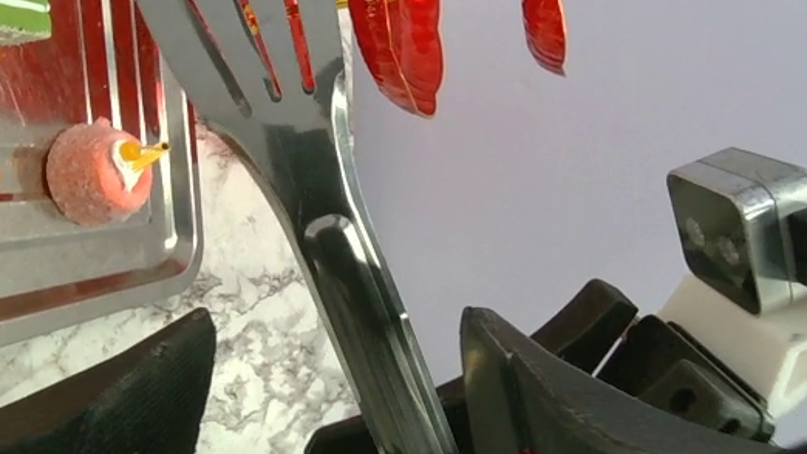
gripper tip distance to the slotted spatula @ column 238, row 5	8 centimeters
